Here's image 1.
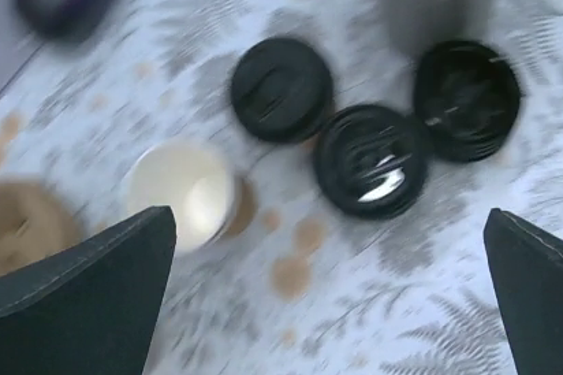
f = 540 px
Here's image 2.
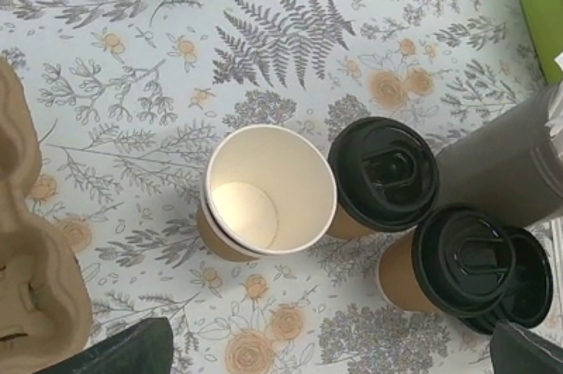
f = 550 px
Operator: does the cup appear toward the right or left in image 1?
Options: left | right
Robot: left
